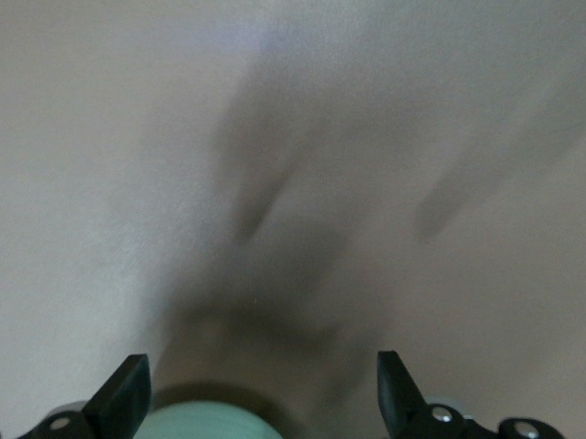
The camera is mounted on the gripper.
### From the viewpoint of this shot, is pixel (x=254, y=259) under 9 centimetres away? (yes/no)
no

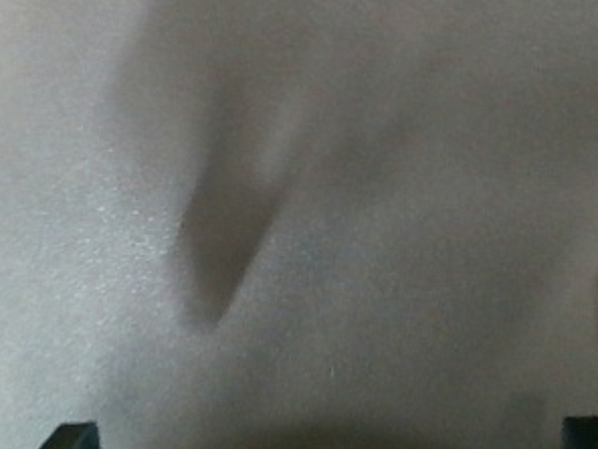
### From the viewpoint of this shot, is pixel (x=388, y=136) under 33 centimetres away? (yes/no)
yes

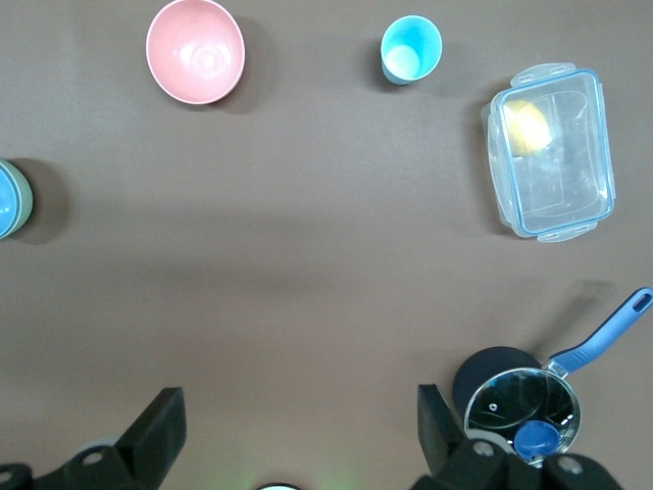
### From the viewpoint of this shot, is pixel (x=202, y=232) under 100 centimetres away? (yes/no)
yes

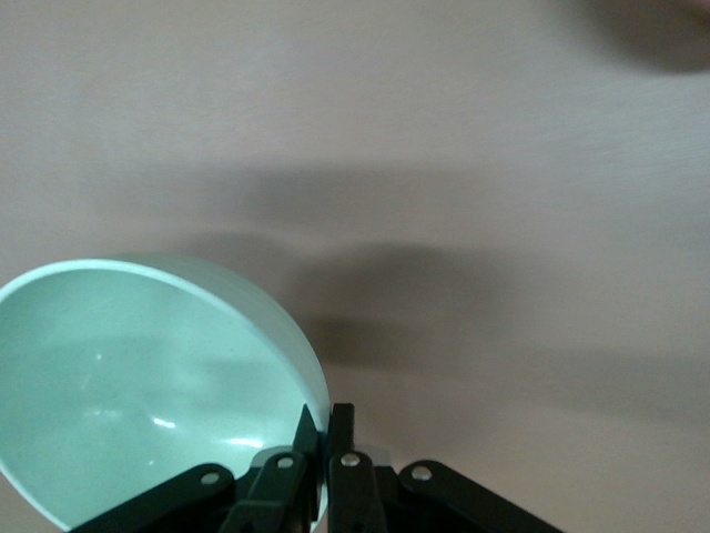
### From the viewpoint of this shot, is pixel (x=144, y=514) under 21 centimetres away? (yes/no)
yes

